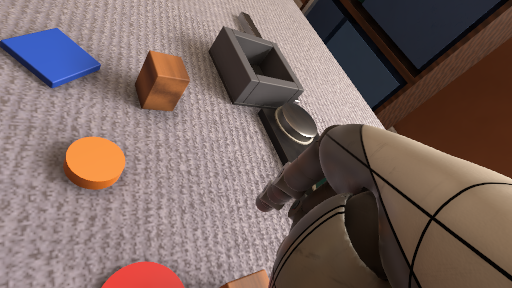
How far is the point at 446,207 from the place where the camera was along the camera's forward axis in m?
0.06

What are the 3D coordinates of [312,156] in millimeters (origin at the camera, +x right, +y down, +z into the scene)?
(28, 6, 148)

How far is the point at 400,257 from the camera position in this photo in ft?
0.21

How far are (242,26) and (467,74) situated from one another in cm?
258.3

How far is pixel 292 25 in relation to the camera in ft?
3.46

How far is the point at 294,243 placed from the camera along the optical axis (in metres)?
0.09

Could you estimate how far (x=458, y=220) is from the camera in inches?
2.29

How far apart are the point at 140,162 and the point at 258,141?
0.744ft

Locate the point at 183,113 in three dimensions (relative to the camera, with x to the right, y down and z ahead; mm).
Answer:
(-117, -49, 485)

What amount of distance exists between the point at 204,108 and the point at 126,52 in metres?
0.15

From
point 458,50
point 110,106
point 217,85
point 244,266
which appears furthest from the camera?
point 458,50

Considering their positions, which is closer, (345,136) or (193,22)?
(345,136)

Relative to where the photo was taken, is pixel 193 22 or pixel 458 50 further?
pixel 458 50

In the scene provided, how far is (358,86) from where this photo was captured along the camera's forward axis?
1908mm

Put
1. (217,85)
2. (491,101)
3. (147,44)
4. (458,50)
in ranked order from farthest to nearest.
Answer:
(491,101) > (458,50) > (217,85) > (147,44)

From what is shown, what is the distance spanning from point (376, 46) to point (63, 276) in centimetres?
211.4

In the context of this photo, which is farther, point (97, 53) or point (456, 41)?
point (456, 41)

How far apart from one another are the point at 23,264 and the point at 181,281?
145 mm

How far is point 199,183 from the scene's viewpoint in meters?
0.42

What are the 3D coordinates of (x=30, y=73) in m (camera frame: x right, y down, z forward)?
(-0.281, -0.088, 0.375)

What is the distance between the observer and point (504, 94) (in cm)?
239.8

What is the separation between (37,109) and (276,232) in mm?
347

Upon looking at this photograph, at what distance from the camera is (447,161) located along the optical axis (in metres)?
0.07
